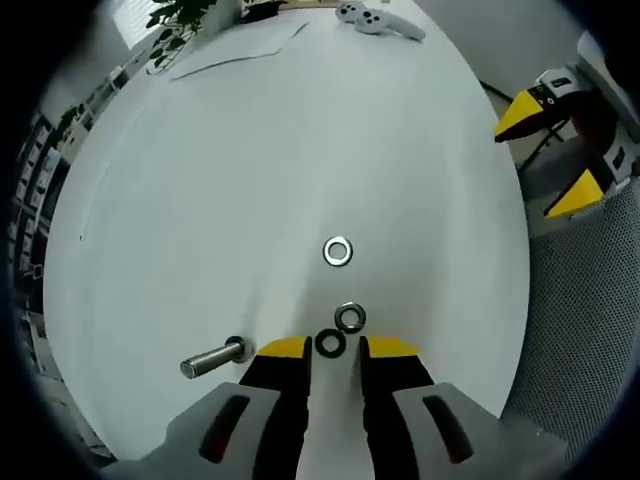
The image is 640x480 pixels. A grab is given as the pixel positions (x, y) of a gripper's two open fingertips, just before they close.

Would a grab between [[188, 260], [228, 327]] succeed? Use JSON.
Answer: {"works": false, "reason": "finger_hits_object"}

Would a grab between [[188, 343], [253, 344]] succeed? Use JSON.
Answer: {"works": true}

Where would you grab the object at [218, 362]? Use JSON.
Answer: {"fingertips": [[199, 329], [246, 382]]}

